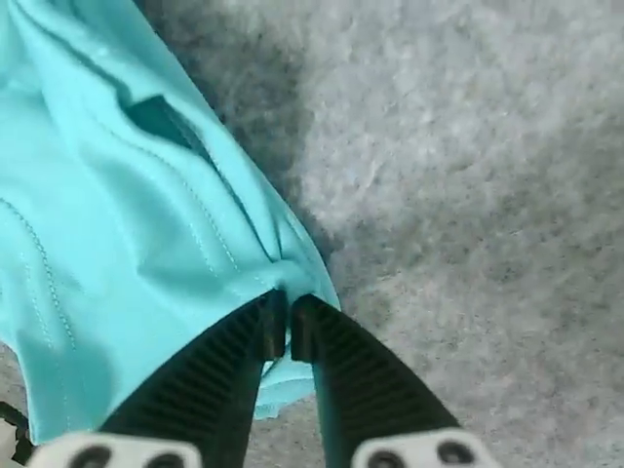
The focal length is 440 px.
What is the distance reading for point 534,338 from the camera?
16.2 cm

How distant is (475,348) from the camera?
0.549 feet

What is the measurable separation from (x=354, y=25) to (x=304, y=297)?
77 millimetres

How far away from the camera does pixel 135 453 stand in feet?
0.233

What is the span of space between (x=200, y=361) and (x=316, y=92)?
7.7 centimetres

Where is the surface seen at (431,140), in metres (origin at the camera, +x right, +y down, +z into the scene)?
(0.032, -0.027, 0.128)

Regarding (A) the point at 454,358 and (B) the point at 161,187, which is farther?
(A) the point at 454,358

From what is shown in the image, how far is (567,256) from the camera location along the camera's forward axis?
0.143m

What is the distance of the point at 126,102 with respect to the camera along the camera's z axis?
0.388ft

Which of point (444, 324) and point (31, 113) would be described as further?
point (444, 324)

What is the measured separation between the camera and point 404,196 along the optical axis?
138mm

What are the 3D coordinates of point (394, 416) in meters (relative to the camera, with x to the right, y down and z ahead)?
(0.014, 0.035, 0.085)

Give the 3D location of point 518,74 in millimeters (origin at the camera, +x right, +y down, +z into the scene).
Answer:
(52, -42, 116)

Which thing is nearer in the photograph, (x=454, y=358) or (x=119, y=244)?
(x=119, y=244)

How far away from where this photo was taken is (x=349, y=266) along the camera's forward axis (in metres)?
0.154

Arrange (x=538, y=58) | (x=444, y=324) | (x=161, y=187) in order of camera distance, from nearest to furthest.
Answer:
(x=538, y=58) → (x=161, y=187) → (x=444, y=324)

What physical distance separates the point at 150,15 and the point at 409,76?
0.070 meters

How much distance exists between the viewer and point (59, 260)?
0.497 feet

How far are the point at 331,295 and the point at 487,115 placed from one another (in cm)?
7.5

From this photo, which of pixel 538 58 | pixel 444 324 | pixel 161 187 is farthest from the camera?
pixel 444 324

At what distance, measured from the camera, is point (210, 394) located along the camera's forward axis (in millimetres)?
90

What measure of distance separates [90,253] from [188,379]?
78 millimetres

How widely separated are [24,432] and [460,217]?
25.6 cm
